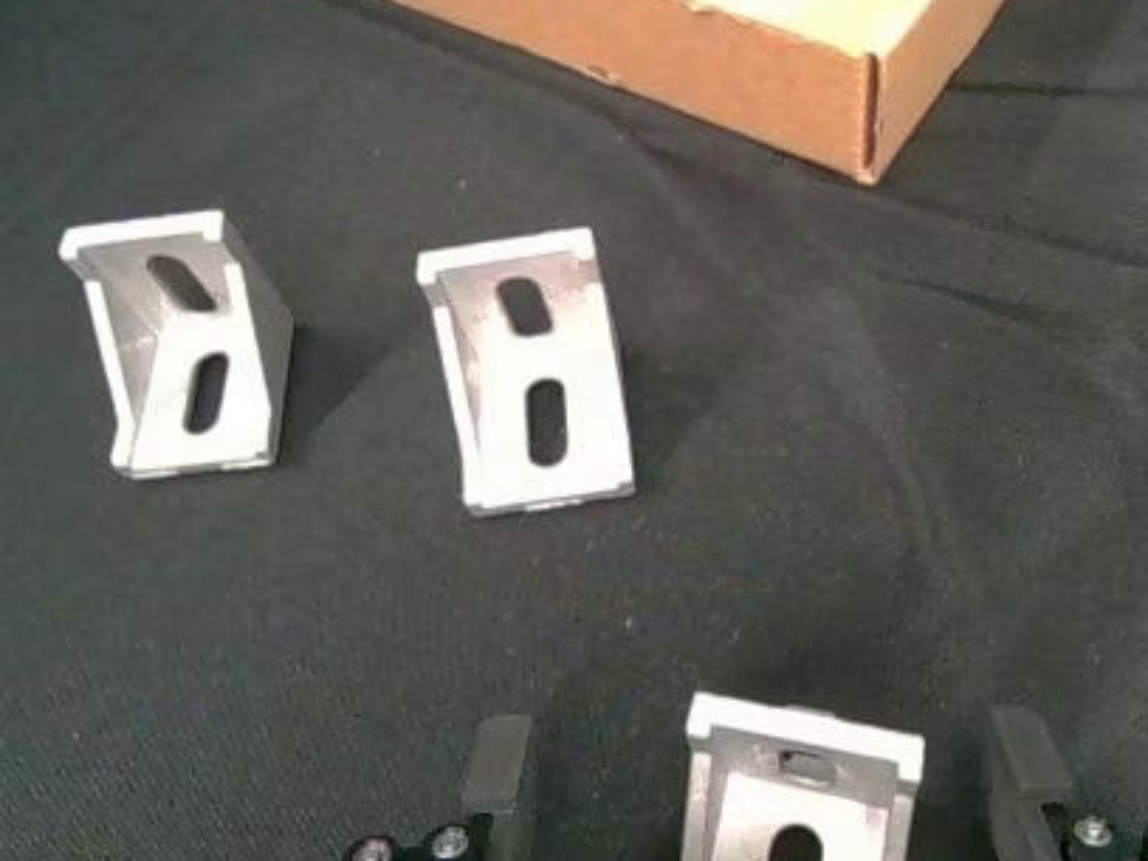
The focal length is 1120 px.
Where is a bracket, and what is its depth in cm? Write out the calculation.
Location: (190, 323)
Endpoints: (168, 218), (197, 471)
Size in pixels = sqrt((197 - 168)^2 + (471 - 218)^2) = 255 px
Actual size ≈ 5.5 cm
Depth = focal length * actual size / size in pixels = 1120 * 5.5 / 255 = 24.2 cm
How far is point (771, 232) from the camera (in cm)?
26.6
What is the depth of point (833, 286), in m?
0.256
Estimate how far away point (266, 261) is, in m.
0.277
